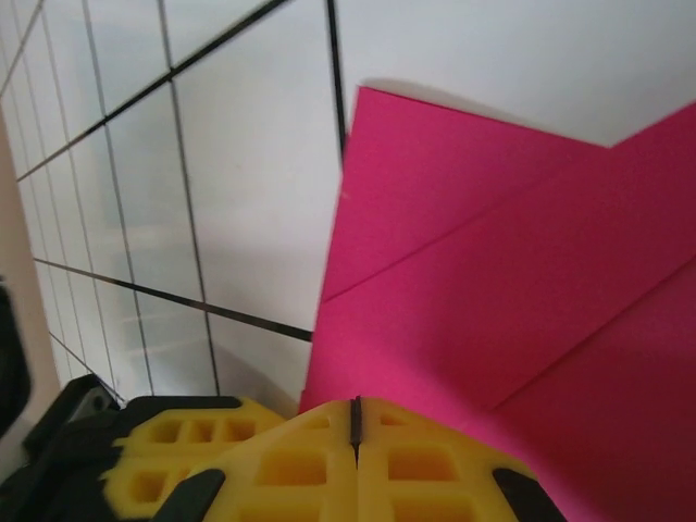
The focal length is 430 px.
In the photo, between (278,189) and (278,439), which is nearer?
(278,439)

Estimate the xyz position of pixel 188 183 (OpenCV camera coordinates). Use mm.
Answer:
(-68, -35, 183)

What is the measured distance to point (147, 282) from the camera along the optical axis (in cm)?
24.6

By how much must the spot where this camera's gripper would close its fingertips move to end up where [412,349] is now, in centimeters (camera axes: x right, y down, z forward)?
(1.4, -1.3, 1.4)

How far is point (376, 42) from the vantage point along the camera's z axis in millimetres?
99

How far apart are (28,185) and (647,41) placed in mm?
593

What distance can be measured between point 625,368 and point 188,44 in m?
0.17

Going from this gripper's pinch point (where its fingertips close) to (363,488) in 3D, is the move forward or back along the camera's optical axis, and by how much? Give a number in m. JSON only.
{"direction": "back", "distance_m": 0.034}

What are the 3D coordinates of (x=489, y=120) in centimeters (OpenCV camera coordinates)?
(2.7, -2.8, 8.2)

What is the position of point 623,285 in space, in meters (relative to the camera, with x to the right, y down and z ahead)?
(0.046, 0.003, 0.071)

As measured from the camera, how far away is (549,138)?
7.5 cm

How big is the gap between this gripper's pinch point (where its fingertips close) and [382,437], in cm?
2.2

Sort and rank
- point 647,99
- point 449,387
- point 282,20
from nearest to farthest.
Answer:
point 647,99 → point 449,387 → point 282,20

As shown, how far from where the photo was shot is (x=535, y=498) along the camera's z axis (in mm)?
56

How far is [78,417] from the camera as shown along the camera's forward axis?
0.16 m

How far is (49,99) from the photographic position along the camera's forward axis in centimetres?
34.3

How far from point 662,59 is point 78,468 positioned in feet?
0.56

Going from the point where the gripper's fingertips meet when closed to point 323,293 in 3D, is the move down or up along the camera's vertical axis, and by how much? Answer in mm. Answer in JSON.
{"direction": "up", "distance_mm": 26}

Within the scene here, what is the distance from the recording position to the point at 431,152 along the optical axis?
93mm

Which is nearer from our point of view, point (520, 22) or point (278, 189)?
point (520, 22)

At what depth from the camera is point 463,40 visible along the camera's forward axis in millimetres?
84

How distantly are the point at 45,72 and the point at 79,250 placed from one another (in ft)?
0.47

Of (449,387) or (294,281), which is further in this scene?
(294,281)

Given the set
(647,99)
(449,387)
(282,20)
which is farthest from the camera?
(282,20)

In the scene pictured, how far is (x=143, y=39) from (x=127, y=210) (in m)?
0.10

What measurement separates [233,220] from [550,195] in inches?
4.58

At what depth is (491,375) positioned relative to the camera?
0.303 feet
